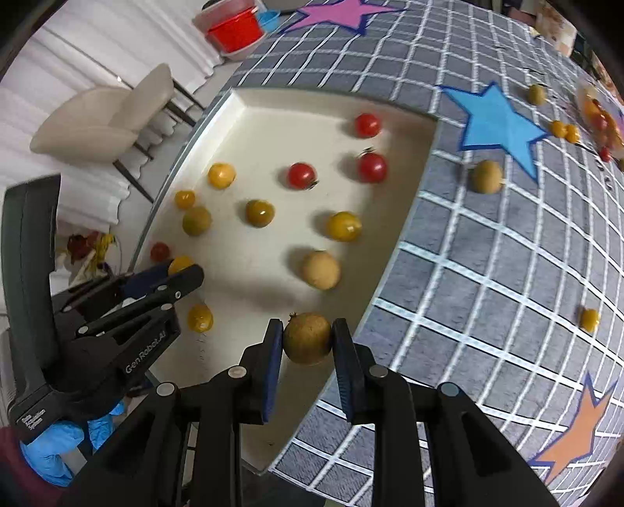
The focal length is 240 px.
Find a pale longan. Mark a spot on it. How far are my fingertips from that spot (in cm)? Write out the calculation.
Where the fingertips would meet: at (308, 332), depth ≈ 12.9 cm
Pale longan: at (321, 270), depth ≈ 14.7 cm
Ahead = object depth - fingertip depth = 14.7 - 12.9 = 1.8 cm
Right of the fingertips ≈ 0.8 cm
Down from the fingertips ≈ -3.4 cm
Straight-line distance = √(ahead² + right² + down²) = √(1.8² + 0.8² + (-3.4)²) = 3.9 cm
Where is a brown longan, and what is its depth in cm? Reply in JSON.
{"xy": [307, 337], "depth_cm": 10.7}
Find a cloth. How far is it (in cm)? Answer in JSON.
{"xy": [487, 273], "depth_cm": 13.4}
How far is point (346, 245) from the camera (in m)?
0.16
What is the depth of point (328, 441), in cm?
14.8
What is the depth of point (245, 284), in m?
0.18
